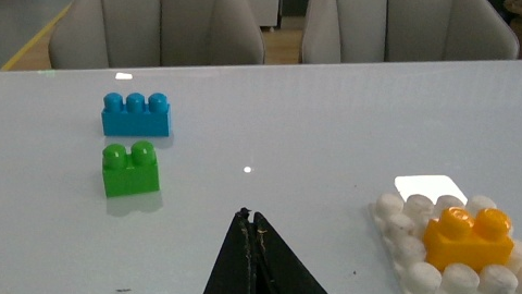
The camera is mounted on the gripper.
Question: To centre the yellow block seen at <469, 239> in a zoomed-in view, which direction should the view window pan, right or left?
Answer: Right.

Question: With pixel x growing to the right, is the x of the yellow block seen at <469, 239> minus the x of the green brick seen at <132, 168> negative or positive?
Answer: Positive.

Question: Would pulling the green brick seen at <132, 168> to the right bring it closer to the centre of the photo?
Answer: Yes.

